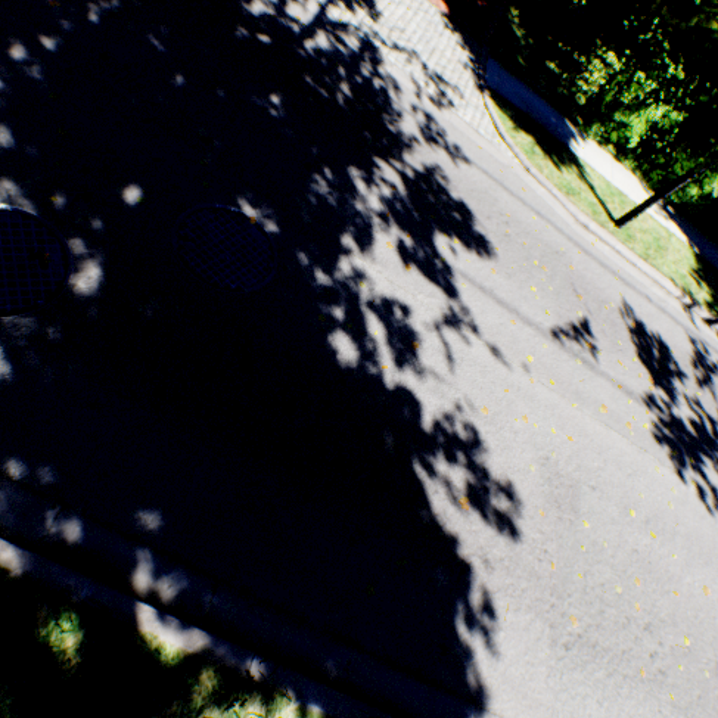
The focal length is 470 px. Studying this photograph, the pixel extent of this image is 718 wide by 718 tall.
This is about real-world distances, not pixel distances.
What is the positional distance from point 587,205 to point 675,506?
231 inches

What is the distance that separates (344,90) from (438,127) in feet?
6.24

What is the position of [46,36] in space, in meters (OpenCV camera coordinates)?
(-3.54, -3.65, 5.10)

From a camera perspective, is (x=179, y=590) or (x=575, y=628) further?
(x=575, y=628)

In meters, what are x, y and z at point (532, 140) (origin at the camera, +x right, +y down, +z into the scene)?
(3.51, -4.45, 9.91)

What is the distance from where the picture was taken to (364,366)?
5.43 m

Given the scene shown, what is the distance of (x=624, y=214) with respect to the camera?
992 centimetres

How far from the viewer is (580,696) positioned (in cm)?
503

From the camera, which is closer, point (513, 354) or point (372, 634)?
point (372, 634)

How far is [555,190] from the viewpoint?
30.9 ft

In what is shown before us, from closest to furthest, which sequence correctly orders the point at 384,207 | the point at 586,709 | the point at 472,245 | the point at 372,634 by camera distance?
the point at 372,634 → the point at 586,709 → the point at 384,207 → the point at 472,245

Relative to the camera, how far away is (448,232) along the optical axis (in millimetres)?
7300

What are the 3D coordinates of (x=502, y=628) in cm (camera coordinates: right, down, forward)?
(144, 275, 493)

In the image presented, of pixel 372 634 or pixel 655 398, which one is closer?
pixel 372 634

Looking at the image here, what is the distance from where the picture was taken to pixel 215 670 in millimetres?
3394

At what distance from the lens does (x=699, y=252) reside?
11758mm

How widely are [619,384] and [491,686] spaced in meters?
5.15

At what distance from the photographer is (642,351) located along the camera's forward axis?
8673 millimetres

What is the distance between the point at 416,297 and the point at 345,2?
6257 mm

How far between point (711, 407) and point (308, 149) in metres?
8.40

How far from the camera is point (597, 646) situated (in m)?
5.42

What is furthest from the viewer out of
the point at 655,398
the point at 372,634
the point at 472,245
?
the point at 655,398

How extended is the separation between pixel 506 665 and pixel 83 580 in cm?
402
